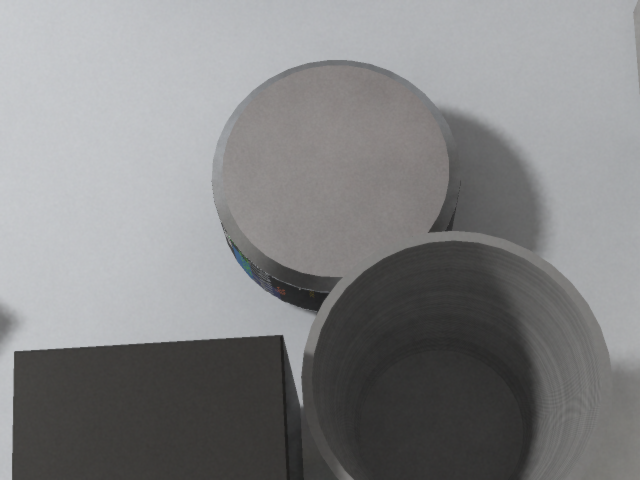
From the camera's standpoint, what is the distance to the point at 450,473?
17.78 inches

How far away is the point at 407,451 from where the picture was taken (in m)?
0.455

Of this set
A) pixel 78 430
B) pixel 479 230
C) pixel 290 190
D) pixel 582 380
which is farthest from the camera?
pixel 479 230

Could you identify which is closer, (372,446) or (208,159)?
(372,446)

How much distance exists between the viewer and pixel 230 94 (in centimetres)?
50.3

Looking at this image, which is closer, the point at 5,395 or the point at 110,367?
the point at 110,367

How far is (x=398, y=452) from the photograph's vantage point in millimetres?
455

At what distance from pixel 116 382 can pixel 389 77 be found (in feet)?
0.517

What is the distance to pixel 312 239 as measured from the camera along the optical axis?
447mm

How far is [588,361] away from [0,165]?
0.233 m

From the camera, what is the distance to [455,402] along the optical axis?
45.9cm

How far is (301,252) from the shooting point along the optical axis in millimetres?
445

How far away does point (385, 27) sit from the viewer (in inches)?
20.05

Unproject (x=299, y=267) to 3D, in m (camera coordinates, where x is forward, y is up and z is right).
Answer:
(0.444, -0.009, -0.007)

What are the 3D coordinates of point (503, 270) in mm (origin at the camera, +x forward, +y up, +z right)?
(401, -9, 55)

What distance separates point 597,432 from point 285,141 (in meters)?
0.151

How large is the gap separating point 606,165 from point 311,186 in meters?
0.114
